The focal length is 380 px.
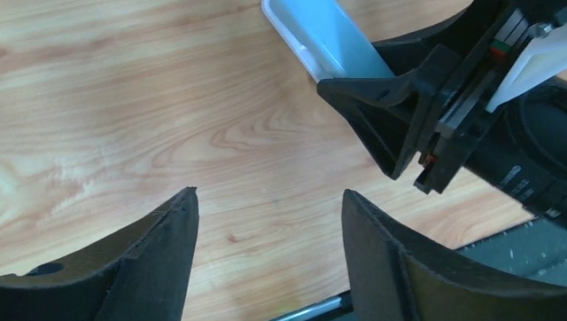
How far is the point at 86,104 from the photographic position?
0.787ft

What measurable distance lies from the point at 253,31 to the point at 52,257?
0.687 ft

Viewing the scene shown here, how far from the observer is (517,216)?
38.6 cm

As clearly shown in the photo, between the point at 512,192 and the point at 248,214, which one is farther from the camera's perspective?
the point at 248,214

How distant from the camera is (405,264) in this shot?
0.266ft

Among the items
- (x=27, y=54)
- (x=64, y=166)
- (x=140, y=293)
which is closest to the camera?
(x=140, y=293)

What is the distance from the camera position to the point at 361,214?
0.117 metres

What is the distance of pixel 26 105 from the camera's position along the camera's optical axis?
230mm

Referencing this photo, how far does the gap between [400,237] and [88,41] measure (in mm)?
220

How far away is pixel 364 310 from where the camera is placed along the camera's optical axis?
0.112 m

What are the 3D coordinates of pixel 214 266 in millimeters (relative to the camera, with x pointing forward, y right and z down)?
(302, -54, 83)

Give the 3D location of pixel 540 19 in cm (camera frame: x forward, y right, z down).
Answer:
(11.8, 7.9, -4.3)

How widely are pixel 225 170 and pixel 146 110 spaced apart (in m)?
0.070

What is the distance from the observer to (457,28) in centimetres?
18.5

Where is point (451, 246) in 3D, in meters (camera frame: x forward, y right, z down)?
(0.371, 0.160, 0.082)

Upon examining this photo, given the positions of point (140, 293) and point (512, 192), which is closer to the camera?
point (140, 293)

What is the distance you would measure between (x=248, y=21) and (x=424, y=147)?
0.474 ft

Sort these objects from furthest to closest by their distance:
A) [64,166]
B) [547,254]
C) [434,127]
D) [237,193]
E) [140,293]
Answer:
[547,254] → [237,193] → [64,166] → [434,127] → [140,293]

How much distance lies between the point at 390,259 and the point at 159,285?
0.056 m

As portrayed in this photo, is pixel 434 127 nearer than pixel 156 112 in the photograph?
Yes

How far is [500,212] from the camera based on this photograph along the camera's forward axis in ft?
1.239

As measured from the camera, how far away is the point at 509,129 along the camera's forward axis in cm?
16.3
